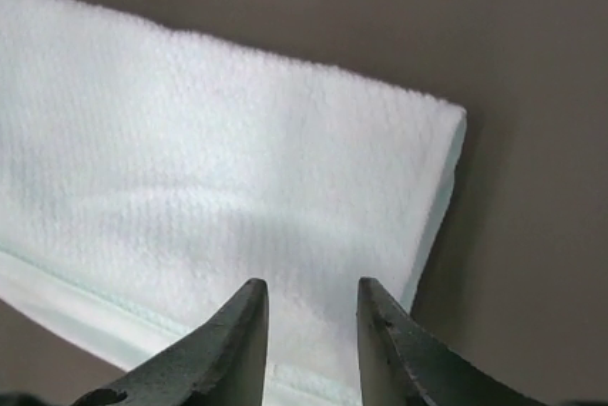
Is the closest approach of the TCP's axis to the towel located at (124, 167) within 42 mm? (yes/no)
no
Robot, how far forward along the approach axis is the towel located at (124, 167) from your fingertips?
I'd say 91 mm.
